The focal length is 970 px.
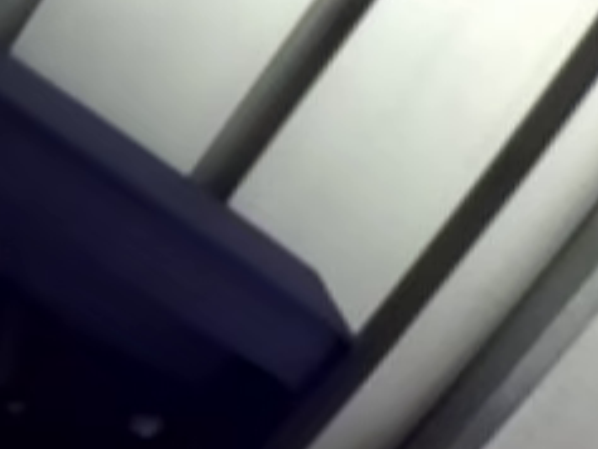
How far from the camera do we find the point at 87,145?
0.144 m

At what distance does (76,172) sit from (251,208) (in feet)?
0.162

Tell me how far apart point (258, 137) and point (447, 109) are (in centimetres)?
3.8

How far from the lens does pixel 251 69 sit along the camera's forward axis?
0.174 m

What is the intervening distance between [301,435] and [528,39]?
0.096m

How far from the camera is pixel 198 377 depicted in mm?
188

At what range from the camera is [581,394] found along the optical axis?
0.675ft

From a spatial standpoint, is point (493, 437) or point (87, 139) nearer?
point (87, 139)

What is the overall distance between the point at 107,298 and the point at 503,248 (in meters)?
0.084

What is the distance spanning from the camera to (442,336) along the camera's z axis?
8.21 inches

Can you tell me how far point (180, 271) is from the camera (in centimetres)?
15.3

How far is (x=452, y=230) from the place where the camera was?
7.96 inches

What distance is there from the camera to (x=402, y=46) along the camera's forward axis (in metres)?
0.180

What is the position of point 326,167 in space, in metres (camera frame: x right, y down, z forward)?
(0.005, -0.011, 0.185)

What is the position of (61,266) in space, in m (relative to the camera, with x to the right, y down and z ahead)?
(-0.043, 0.008, 0.172)

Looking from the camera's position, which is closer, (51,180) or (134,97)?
(51,180)

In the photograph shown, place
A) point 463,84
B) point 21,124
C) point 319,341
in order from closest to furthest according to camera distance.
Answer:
point 21,124 < point 319,341 < point 463,84

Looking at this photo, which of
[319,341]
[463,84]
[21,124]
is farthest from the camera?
[463,84]

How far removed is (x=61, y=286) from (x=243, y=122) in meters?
0.046

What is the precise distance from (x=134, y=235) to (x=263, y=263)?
0.077 ft

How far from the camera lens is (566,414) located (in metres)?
0.207

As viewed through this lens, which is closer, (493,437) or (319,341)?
(319,341)

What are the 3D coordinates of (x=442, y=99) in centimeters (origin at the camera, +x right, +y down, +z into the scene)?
(2.8, -2.4, 18.6)
